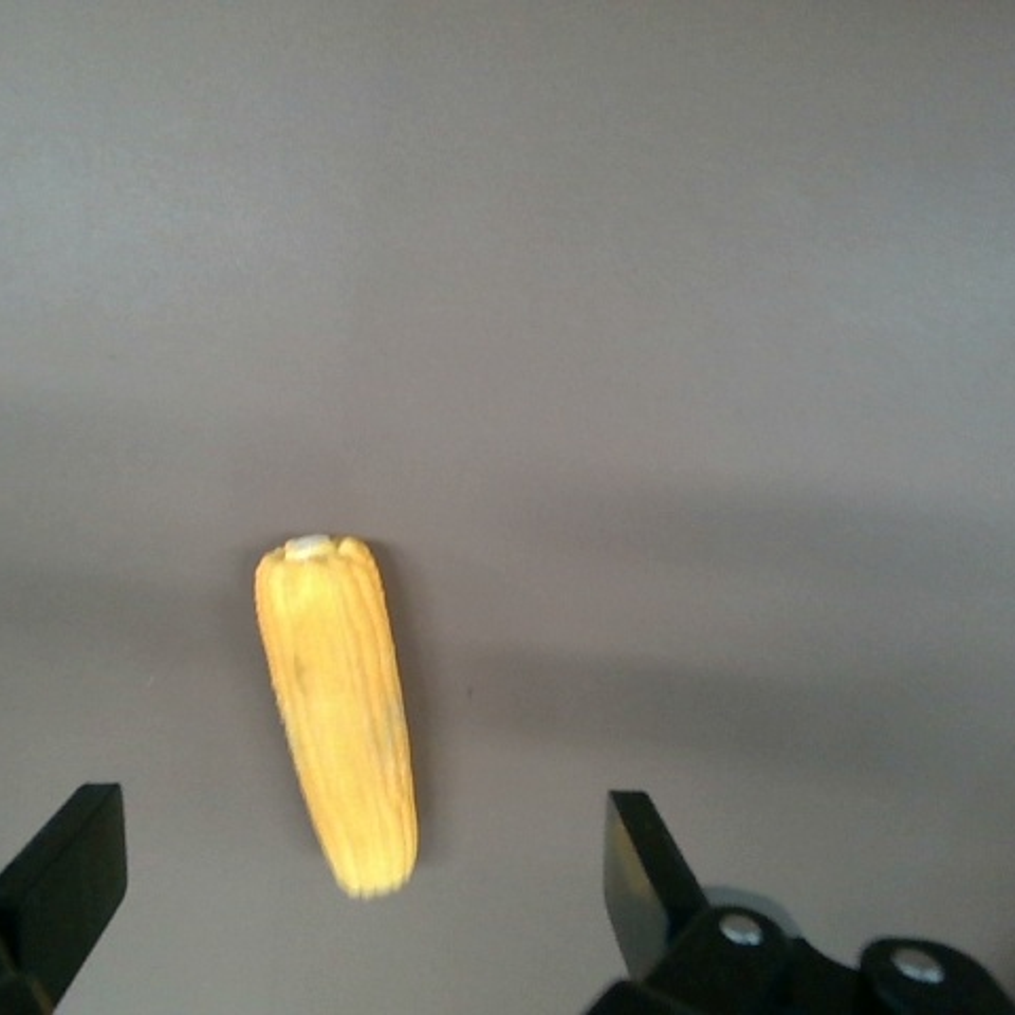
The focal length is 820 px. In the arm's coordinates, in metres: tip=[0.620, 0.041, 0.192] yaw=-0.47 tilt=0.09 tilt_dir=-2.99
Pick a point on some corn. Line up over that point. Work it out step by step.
Corn: at (320, 591)
Where the gripper would land: (430, 573)
Error right in the image ≈ -0.040 m
Error up in the image ≈ 0.002 m
Image right, in the arm's axes = (cos(yaw), sin(yaw)) = (cos(-0.47), sin(-0.47)) = (0.892, -0.453)
Image up, in the arm's axes = (-sin(yaw), cos(yaw)) = (0.453, 0.892)
Move = error right * image right + error up * image up = -0.040 * (0.892, -0.453) + 0.002 * (0.453, 0.892) = (-0.035, 0.020) m
Goal = tip + move = (0.620, 0.041) + (-0.035, 0.020) = (0.585, 0.061) m
Length of the move = sqrt((-0.035)^2 + 0.020^2) = 0.040 m
Lined up before moving (within 0.02 m)? 0.040 >= 0.02, so no
